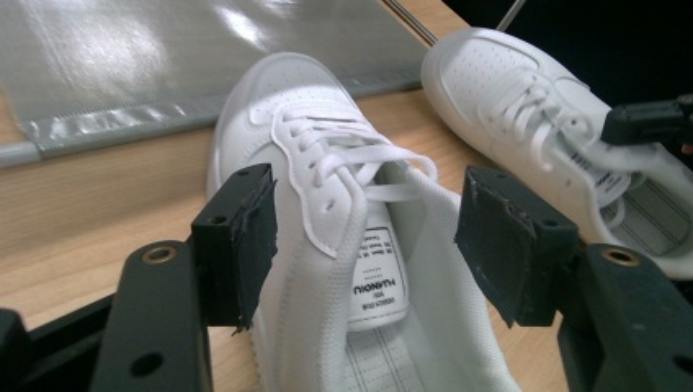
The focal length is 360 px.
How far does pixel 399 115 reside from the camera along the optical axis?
35.5cm

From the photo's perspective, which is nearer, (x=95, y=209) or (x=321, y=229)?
(x=321, y=229)

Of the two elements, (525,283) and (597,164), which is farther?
(597,164)

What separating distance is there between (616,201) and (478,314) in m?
0.233

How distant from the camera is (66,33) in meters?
0.255

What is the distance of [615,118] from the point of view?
0.248 m

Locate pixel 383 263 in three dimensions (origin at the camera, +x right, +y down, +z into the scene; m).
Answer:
(0.017, 0.031, 0.165)

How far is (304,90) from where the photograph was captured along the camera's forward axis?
0.220 meters

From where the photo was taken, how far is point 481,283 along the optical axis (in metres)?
0.097

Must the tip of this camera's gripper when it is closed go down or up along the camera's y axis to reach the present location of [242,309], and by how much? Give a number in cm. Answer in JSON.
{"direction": "down", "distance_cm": 3.0}

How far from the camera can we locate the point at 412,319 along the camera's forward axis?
0.176 meters

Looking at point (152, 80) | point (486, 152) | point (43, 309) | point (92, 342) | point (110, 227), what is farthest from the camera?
point (486, 152)

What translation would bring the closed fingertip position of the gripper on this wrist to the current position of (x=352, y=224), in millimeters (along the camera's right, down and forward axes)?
(-3, 14, 9)

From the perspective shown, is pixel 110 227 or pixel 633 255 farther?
pixel 110 227

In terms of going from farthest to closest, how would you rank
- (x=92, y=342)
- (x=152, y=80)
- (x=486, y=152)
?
(x=486, y=152), (x=152, y=80), (x=92, y=342)

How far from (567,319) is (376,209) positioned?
106 mm

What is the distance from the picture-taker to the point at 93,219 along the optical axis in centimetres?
18.8

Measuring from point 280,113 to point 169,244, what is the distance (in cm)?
13.0

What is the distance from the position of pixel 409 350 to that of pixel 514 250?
113 millimetres

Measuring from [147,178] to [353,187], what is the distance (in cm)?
15.1

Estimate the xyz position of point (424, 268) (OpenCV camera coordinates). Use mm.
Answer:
(36, 34, 166)

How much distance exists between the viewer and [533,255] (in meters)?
0.076

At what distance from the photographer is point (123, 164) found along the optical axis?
214 mm

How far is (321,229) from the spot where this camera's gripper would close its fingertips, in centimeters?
2.5

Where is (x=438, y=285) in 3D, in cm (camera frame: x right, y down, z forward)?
(4.0, 3.9, 15.5)

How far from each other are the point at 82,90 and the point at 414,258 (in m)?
0.236

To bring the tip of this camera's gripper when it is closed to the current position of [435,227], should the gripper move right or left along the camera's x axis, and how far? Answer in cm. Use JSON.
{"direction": "right", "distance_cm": 3.2}
